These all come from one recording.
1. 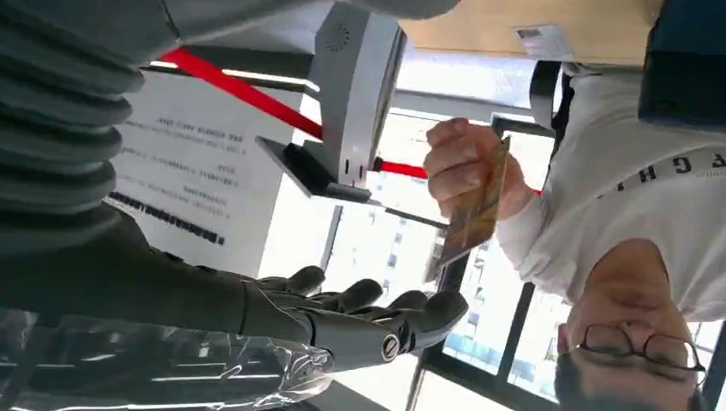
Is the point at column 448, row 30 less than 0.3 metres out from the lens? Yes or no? no
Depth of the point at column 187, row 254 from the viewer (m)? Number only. 3.33
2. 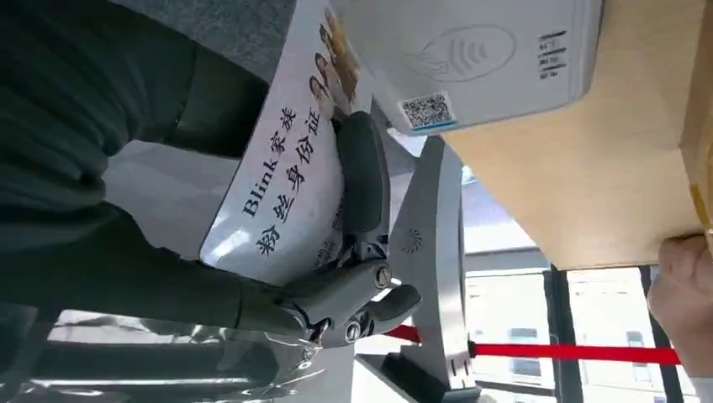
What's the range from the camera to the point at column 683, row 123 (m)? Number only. 0.20
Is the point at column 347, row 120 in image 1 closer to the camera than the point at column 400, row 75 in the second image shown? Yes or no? no
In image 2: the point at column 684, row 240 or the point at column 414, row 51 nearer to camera point at column 414, row 51
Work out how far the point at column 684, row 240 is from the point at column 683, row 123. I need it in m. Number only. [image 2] 0.26
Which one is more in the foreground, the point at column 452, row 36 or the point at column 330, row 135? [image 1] point at column 452, row 36
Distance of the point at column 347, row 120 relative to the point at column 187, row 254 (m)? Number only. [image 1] 2.71
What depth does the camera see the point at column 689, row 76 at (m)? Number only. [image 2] 0.16
